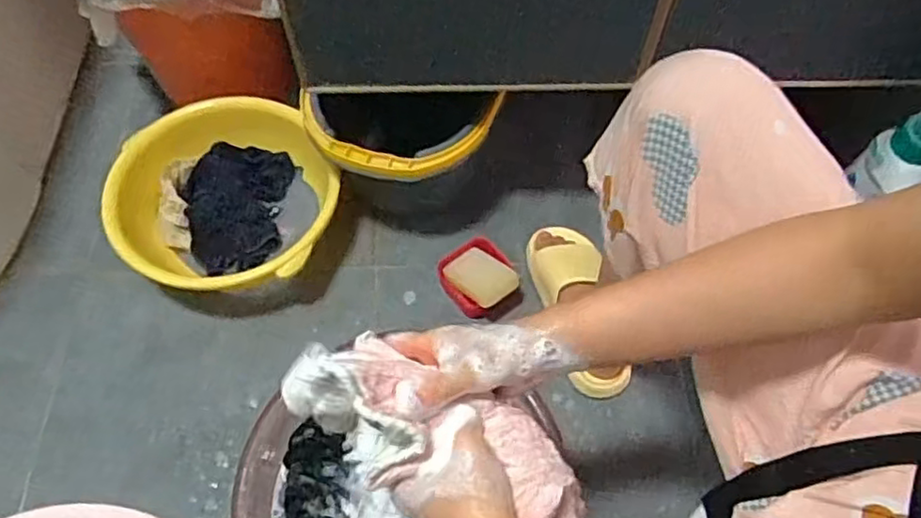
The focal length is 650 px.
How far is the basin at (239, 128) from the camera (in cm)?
91.8
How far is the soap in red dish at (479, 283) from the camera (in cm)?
90.5
